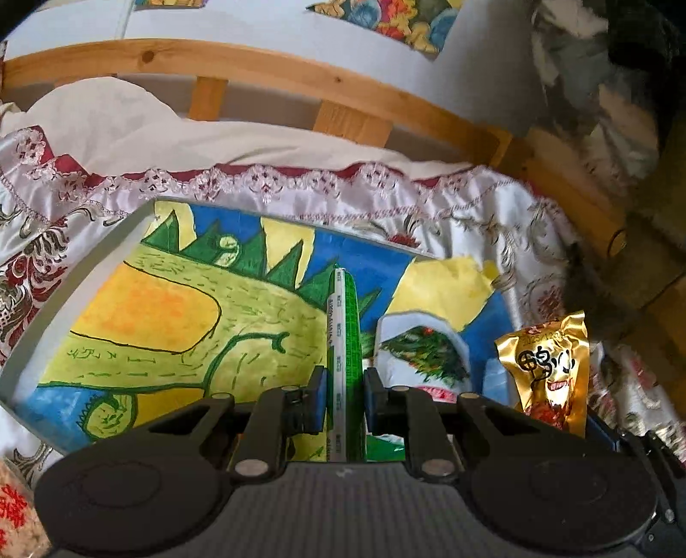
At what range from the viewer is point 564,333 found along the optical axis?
15.3cm

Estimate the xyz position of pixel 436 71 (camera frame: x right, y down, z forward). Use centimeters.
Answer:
(15.9, -39.9, 43.8)

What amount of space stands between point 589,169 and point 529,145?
0.169 metres

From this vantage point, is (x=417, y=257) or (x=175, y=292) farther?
(x=417, y=257)

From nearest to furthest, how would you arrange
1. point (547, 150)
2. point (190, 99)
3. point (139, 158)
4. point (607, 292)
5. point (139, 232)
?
point (607, 292)
point (139, 232)
point (139, 158)
point (190, 99)
point (547, 150)

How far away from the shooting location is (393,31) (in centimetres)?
38.2

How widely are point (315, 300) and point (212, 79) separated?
0.356m

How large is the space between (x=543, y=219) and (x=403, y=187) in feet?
0.625

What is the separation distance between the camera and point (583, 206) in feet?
1.205

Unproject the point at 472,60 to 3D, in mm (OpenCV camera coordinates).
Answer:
(231, -432, 424)

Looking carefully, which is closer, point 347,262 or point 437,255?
point 347,262

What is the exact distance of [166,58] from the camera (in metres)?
0.296

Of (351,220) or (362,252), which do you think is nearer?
(362,252)

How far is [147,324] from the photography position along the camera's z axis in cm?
20.5

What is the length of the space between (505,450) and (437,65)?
59.0cm

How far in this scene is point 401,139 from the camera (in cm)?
46.4

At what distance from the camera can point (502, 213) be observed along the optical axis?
13.84 inches

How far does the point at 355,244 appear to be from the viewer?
11.99 inches

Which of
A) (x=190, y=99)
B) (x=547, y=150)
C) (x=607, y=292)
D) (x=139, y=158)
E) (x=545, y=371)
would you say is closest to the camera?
(x=545, y=371)

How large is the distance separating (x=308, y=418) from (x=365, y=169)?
1.108 feet

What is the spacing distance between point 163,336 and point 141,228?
13.3cm

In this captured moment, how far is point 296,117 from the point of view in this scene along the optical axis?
411 millimetres

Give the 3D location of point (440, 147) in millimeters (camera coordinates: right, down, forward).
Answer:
(161, -256, 483)
